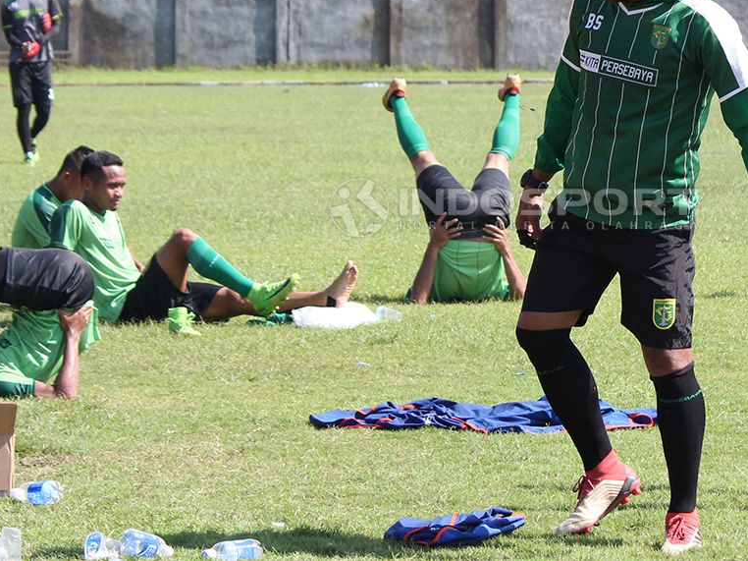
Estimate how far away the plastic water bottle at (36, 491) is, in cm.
1034.4
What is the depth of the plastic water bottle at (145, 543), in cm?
885.9
